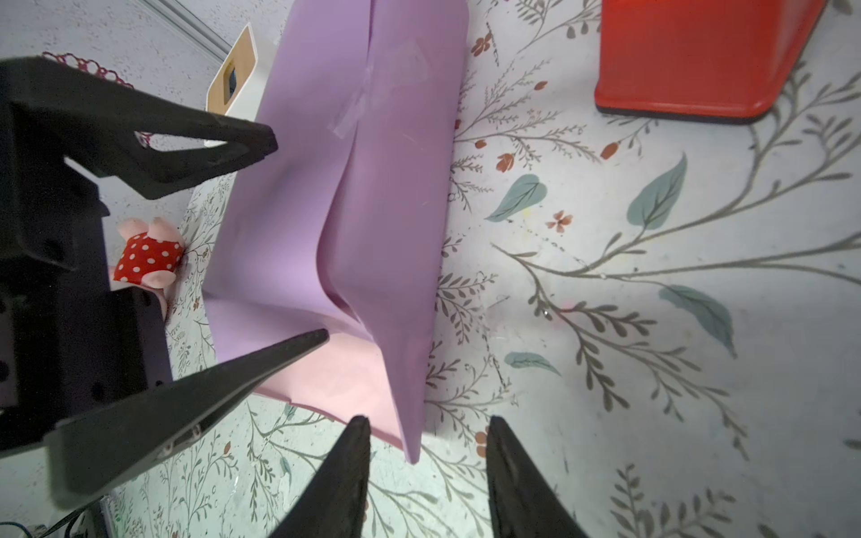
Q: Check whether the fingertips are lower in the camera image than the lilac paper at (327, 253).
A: Yes
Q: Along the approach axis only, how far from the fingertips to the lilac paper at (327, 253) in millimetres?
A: Approximately 52 mm
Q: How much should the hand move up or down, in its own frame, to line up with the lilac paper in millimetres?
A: 35 mm up
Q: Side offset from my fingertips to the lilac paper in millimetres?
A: 43 mm to the left
